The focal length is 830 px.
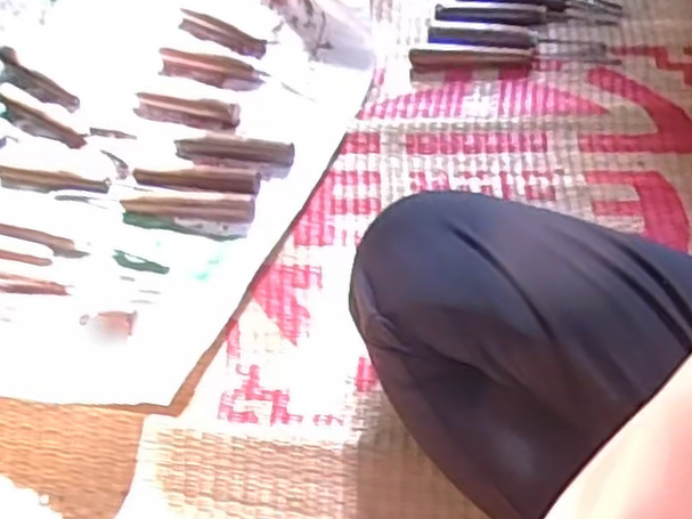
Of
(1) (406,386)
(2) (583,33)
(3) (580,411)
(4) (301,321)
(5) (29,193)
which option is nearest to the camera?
(3) (580,411)

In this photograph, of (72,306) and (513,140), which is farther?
(513,140)

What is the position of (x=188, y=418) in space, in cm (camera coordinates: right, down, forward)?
(-10.4, 10.5, 55.7)

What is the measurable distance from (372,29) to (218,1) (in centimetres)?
16.4

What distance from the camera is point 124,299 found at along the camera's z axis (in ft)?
2.045

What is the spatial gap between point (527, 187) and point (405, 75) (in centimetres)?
16.6

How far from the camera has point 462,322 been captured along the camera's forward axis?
17.83 inches

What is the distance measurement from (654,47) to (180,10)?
17.43 inches

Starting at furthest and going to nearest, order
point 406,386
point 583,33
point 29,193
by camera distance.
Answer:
point 583,33 > point 29,193 > point 406,386

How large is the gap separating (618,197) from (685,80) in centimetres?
15.1

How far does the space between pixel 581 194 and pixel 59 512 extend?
1.442 ft

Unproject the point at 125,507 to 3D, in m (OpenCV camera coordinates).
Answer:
(-0.139, 0.157, 0.536)

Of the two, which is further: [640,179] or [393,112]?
[393,112]

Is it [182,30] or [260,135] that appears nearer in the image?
[260,135]

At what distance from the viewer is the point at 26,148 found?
711mm

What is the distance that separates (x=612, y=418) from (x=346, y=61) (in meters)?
0.452

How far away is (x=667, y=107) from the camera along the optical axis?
0.692 metres

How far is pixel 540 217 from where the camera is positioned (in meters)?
0.490

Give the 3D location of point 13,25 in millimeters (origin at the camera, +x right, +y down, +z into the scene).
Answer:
(-320, -225, 819)

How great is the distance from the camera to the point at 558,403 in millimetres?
429

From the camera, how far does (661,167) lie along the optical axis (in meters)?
0.658

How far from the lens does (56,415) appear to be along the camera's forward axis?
21.85 inches

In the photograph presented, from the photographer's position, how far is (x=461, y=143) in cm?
69.5
